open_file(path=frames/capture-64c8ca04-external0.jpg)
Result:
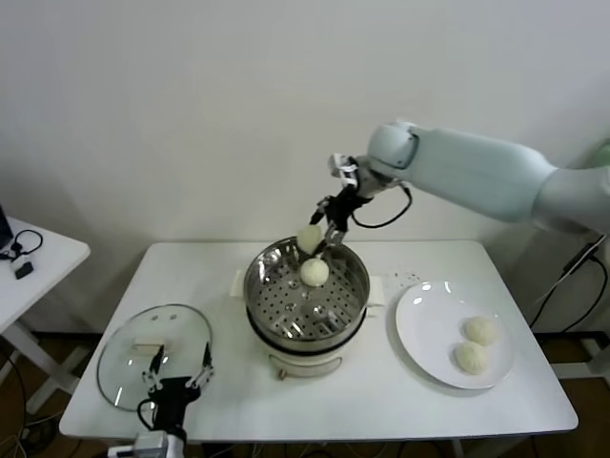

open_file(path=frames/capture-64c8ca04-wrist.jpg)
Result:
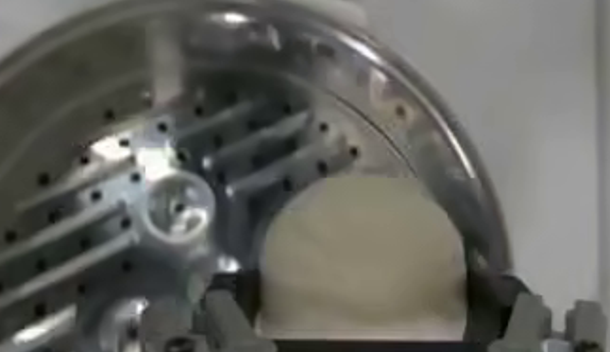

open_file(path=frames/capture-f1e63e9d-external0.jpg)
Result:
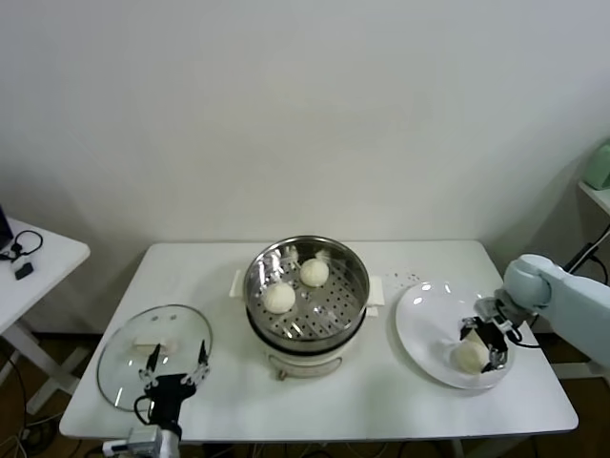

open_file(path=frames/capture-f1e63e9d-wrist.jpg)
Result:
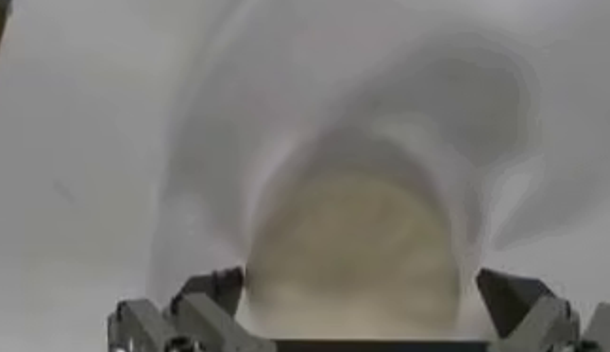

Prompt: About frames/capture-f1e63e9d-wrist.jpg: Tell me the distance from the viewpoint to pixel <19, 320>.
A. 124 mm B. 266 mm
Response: B.

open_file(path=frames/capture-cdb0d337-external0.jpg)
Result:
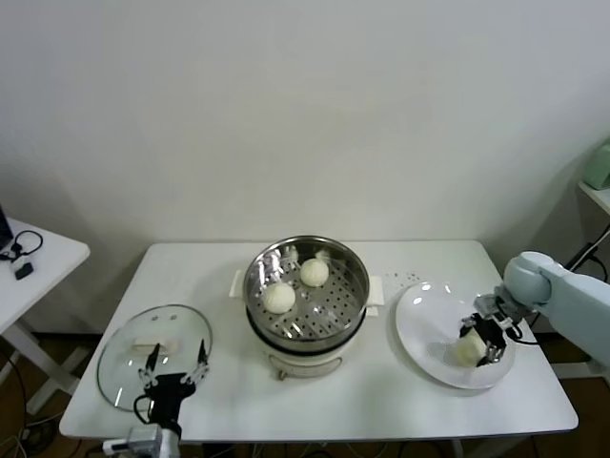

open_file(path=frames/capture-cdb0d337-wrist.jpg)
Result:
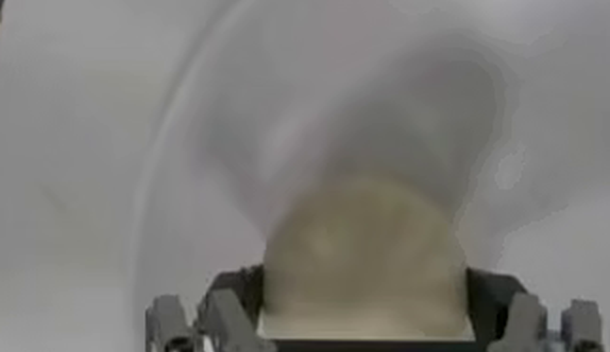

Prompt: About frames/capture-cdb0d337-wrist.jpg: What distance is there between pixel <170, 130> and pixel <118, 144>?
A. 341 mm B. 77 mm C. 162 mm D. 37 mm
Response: D.

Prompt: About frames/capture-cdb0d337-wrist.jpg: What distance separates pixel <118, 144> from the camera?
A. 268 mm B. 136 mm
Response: A.

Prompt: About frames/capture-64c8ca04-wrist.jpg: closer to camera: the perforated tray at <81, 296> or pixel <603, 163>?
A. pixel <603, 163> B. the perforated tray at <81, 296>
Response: B.

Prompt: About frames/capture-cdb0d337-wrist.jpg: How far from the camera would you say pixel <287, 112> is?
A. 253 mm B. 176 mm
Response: A.

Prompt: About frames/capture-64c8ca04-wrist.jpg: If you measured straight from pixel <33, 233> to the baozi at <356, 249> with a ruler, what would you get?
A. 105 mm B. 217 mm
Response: B.

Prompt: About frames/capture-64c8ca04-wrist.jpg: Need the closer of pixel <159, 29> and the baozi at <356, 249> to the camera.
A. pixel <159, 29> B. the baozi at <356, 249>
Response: B.

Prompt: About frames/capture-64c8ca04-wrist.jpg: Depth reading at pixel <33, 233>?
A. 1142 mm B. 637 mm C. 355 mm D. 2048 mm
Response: C.

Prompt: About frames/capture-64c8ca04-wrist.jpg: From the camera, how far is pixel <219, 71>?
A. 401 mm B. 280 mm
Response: A.

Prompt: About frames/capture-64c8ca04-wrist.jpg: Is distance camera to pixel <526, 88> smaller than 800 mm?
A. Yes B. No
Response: A.

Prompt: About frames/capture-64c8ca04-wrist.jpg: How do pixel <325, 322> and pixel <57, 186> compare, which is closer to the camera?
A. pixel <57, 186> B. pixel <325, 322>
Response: B.

